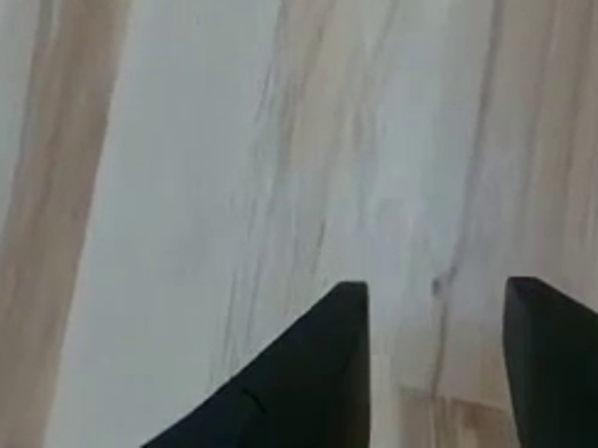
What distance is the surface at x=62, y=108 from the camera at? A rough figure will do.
0.22 metres
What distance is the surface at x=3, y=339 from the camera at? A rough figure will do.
0.22 metres
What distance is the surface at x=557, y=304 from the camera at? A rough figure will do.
0.10 metres
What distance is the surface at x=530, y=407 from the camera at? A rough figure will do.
0.10 metres
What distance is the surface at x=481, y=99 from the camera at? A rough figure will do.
0.18 metres
